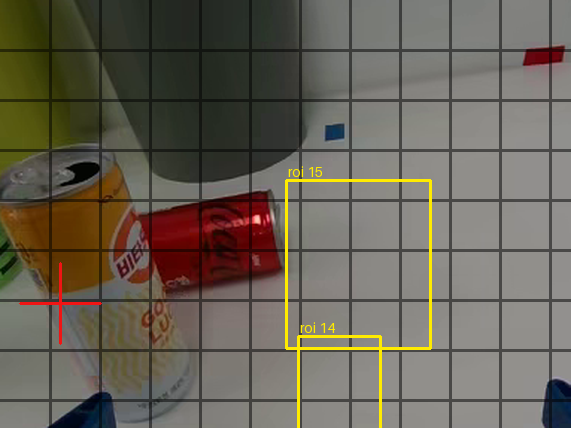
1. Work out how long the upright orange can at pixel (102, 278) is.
~5.5 inches.
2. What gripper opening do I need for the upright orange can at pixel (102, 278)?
~1.9 inches.
